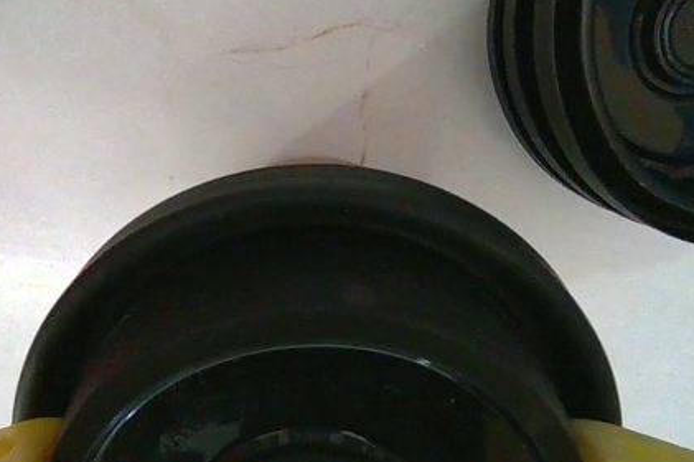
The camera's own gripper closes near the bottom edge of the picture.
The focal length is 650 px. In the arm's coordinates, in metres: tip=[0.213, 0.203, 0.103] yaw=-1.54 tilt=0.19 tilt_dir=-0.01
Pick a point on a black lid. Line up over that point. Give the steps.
Black lid: pixel (320, 396)
Where the gripper would land: (317, 454)
Error right in the image ≈ 0.000 m
Error up in the image ≈ 0.021 m
Image right, in the arm's axes = (cos(yaw), sin(yaw)) = (cos(-1.54), sin(-1.54)) = (0.031, -1.000)
Image up, in the arm's axes = (-sin(yaw), cos(yaw)) = (1.000, 0.031)
Move = error right × image right + error up × image up = 0.000 × (0.031, -1.000) + 0.021 × (1.000, 0.031) = (0.021, 0.001) m
Target = tip + move = (0.213, 0.203) + (0.021, 0.001) = (0.234, 0.204) m
Length of the move = √(0.021² + 0.001²) = 0.021 m
Lined up already (within 0.02 m)? 0.021 ≥ 0.02, so no
